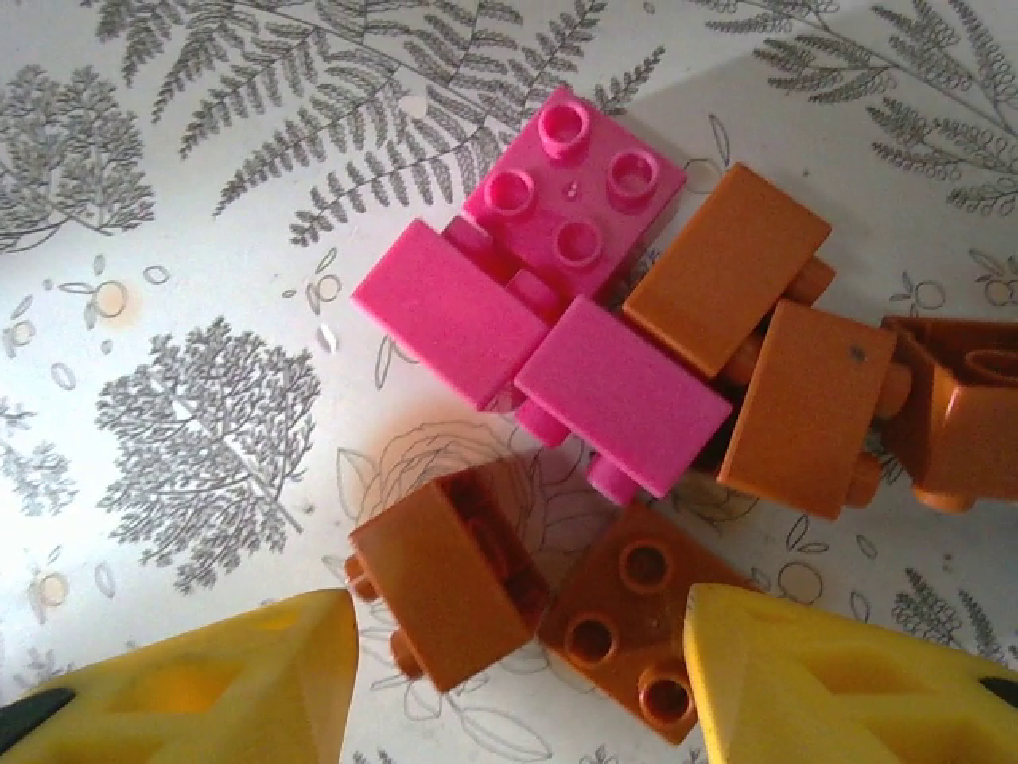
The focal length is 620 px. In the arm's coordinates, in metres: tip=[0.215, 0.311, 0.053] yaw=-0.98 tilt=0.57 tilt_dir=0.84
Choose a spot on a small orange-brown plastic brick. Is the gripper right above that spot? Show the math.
Small orange-brown plastic brick: pixel (613, 621)
Where the gripper would land: (532, 597)
Error right in the image ≈ 0.014 m
Error up in the image ≈ -0.004 m
Image right, in the arm's axes = (cos(yaw), sin(yaw)) = (cos(-0.98), sin(-0.98)) = (0.557, -0.830)
Image up, in the arm's axes = (-sin(yaw), cos(yaw)) = (0.830, 0.557)
Move = error right × image right + error up × image up = 0.014 × (0.557, -0.830) + (-0.004) × (0.830, 0.557) = (0.004, -0.014) m
Goal = tip + move = (0.215, 0.311) + (0.004, -0.014) = (0.219, 0.297) m
Length of the move = √(0.004² + (-0.014)²) = 0.015 m
Lined up (within 0.02 m)? 0.015 < 0.02, so yes
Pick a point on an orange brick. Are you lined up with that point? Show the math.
Orange brick: pixel (743, 253)
Where the gripper would land: (532, 597)
Error right in the image ≈ 0.038 m
Error up in the image ≈ 0.056 m
Image right, in the arm's axes = (cos(yaw), sin(yaw)) = (cos(-0.98), sin(-0.98)) = (0.557, -0.830)
Image up, in the arm's axes = (-sin(yaw), cos(yaw)) = (0.830, 0.557)
Move = error right × image right + error up × image up = 0.038 × (0.557, -0.830) + 0.056 × (0.830, 0.557) = (0.068, 0.000) m
Goal = tip + move = (0.215, 0.311) + (0.068, 0.000) = (0.283, 0.311) m
Length of the move = √(0.068² + 0.000²) = 0.068 m
Lined up (within 0.02 m)? 0.068 ≥ 0.02, so no
